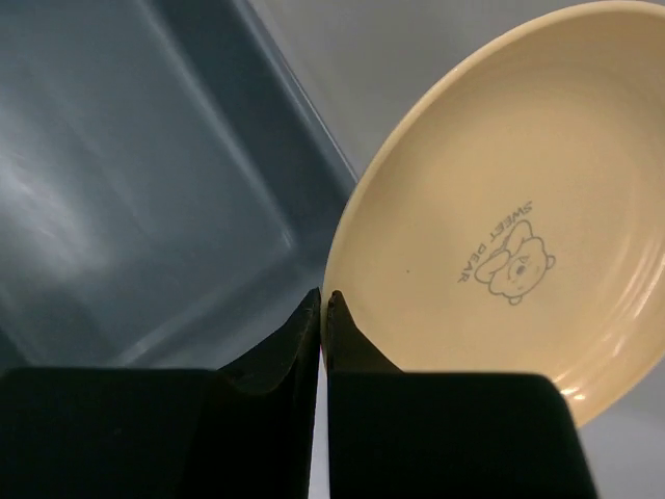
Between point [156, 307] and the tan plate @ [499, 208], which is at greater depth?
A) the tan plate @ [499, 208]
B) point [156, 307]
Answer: B
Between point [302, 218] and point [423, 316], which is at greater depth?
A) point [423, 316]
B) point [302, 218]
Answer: B
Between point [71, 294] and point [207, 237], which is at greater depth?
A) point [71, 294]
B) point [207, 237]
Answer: B
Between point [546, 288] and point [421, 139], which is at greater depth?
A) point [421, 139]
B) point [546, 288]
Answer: B
